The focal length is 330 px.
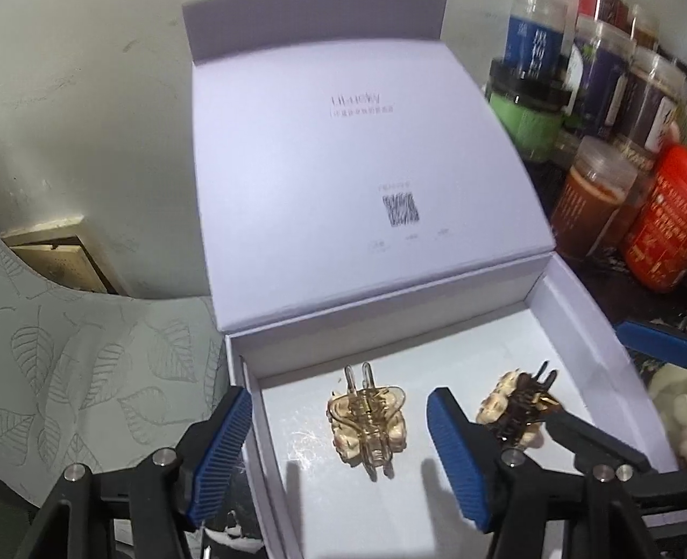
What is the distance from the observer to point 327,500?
0.504 ft

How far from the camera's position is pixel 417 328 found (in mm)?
212

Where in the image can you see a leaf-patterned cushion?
(28, 334)

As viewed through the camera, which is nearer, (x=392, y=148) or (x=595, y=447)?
(x=595, y=447)

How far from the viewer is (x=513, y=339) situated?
219 millimetres

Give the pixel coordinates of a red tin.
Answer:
[674, 221]

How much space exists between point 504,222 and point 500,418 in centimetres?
12.2

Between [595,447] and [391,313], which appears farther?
[391,313]

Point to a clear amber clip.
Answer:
(366, 425)

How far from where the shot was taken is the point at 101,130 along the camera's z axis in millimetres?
359

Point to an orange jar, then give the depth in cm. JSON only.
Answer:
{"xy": [592, 199], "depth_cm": 21.3}

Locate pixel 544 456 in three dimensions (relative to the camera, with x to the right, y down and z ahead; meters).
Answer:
(0.131, 0.112, 0.162)

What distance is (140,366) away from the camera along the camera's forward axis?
500mm

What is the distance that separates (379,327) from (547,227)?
141 millimetres

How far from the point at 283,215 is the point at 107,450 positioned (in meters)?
0.52

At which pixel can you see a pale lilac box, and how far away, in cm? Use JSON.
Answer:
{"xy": [588, 312], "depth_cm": 17.7}

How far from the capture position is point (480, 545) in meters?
0.13

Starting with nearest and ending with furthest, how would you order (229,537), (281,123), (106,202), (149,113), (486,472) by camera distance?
(486,472), (229,537), (281,123), (149,113), (106,202)

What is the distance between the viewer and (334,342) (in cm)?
19.3

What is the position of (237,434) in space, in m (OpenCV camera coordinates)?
(-0.035, 0.050, 0.095)

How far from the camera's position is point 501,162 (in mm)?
208

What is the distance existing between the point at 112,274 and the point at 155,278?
0.12 metres
